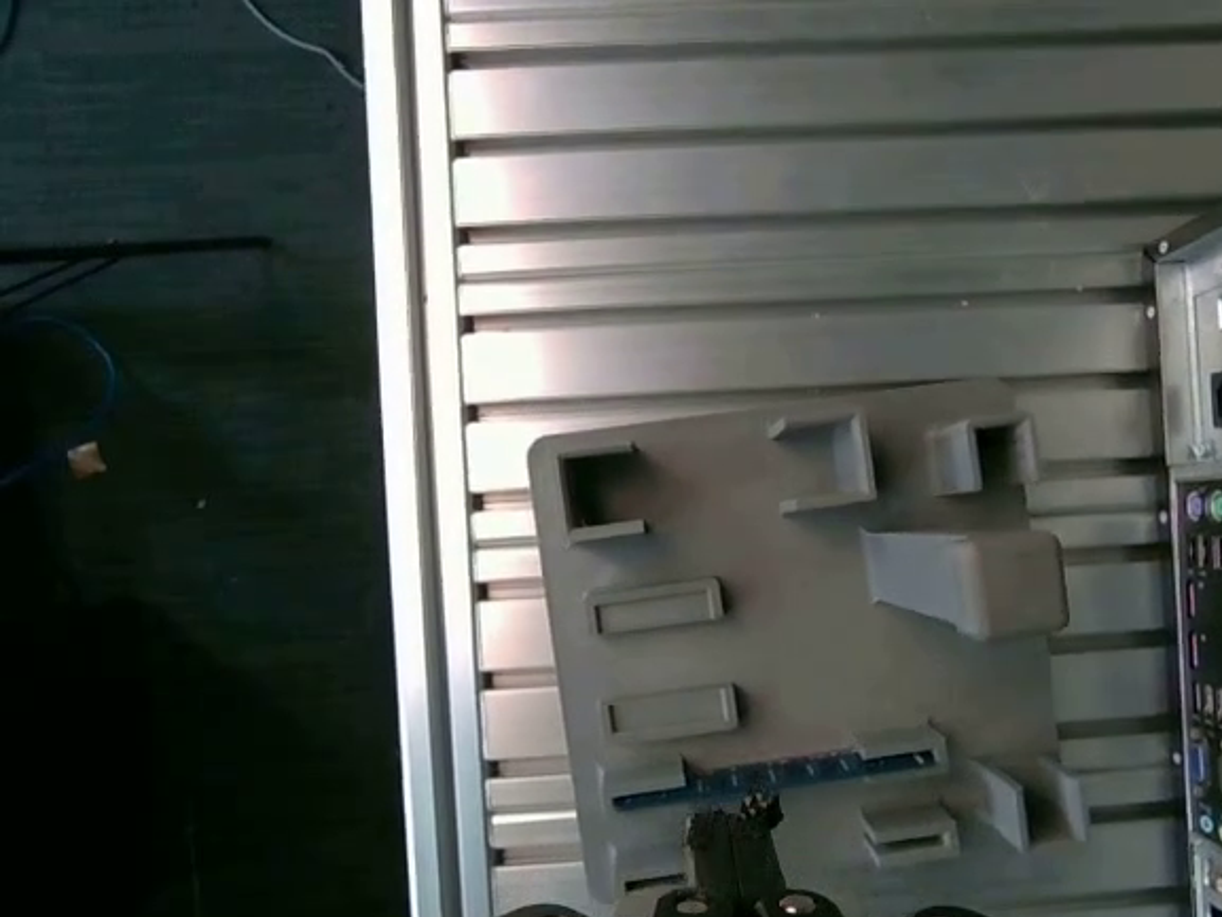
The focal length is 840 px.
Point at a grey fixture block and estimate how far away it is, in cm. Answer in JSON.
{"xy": [990, 583], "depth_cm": 23.3}
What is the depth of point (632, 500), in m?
0.369
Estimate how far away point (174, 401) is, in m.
1.207
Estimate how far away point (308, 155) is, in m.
1.212
